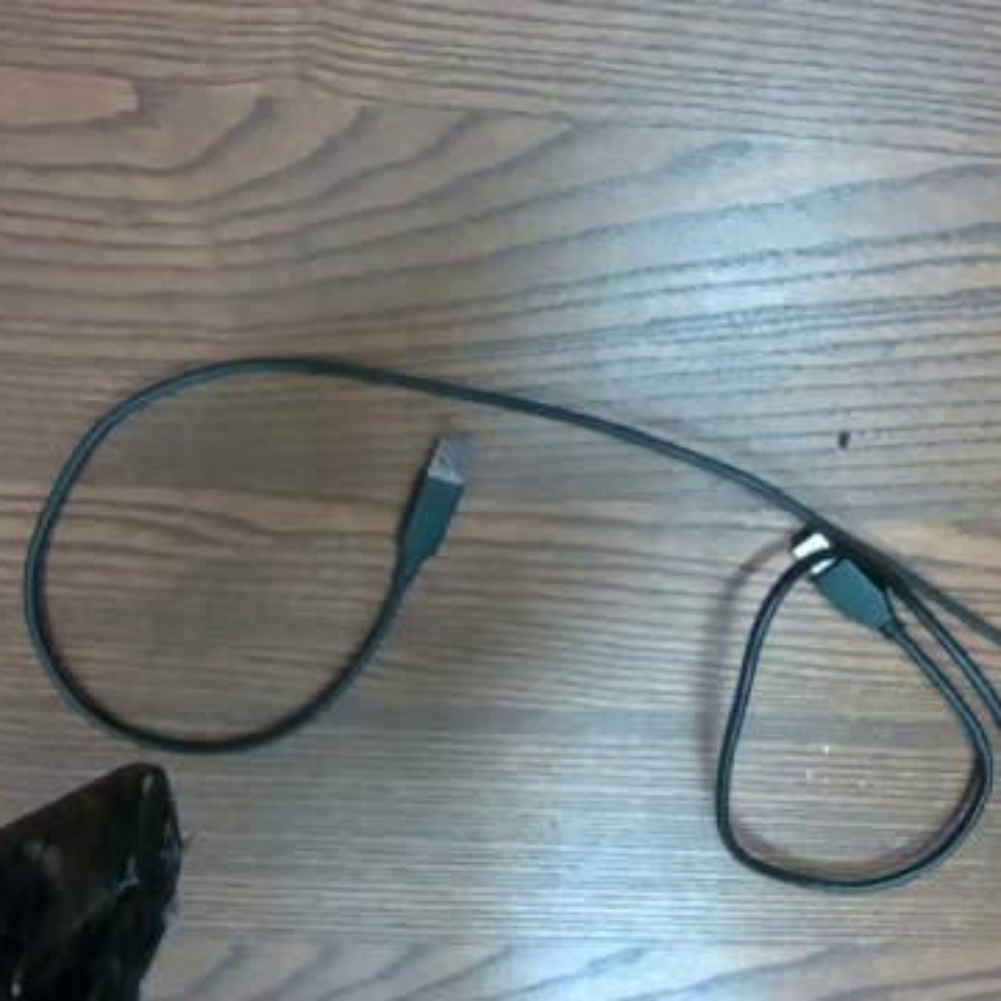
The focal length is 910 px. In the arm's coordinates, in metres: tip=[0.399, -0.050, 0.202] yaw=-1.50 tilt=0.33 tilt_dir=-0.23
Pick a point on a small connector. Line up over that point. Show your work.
Small connector: pixel (846, 585)
Spot straight below the gripper: (565, 514)
Gap right in the picture ≈ 0.096 m
Gap up in the picture ≈ -0.025 m
Picture right, in the arm's axes = (cos(yaw), sin(yaw)) = (cos(-1.50), sin(-1.50)) = (0.071, -0.997)
Picture up, in the arm's axes = (-sin(yaw), cos(yaw)) = (0.997, 0.071)
Move = gap right × picture right + gap up × picture up = 0.096 × (0.071, -0.997) + (-0.025) × (0.997, 0.071) = (-0.018, -0.097) m
Goal = tip + move = (0.399, -0.050) + (-0.018, -0.097) = (0.381, -0.147) m
Length of the move = √((-0.018)² + (-0.097)²) = 0.099 m
Lined up already (within 0.02 m)? 0.099 ≥ 0.02, so no
